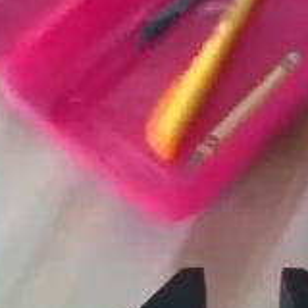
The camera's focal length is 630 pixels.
From where the picture was taken, the spot at pixel (147, 29) is about 37.9 centimetres away.
In this image, the depth of the spot at pixel (293, 303) is roughly 9.1 centimetres.
In camera coordinates, the yellow marker near (208, 58) has a depth of 35.4 centimetres.
The camera's distance to the spot at pixel (282, 4) is greater than its distance to the spot at pixel (234, 262) by 6.7 centimetres.
Measured from the camera, the spot at pixel (257, 64) is 35.5 centimetres away.
Looking through the camera, the spot at pixel (160, 41) is about 37.7 centimetres away.
In the real scene, the yellow marker near (208, 58) and the spot at pixel (293, 303) are separated by 27.4 centimetres, point to point.
The camera is separated from the spot at pixel (214, 45) by 35.8 centimetres.
